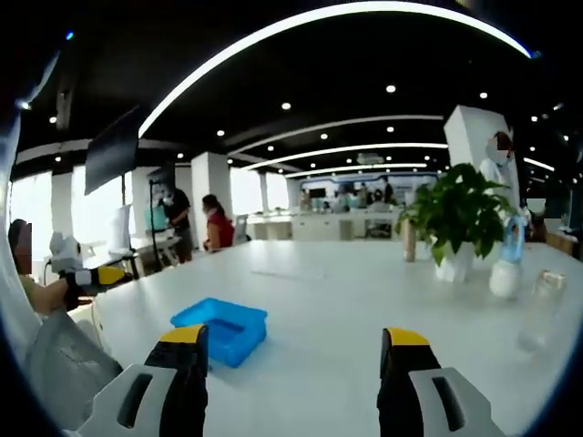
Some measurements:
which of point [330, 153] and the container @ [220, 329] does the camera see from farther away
Point [330, 153] is more distant.
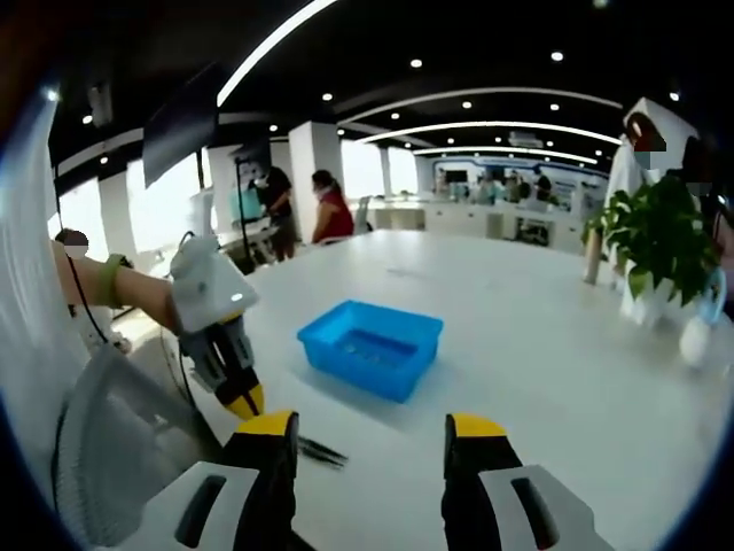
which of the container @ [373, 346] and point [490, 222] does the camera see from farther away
Point [490, 222] is more distant.
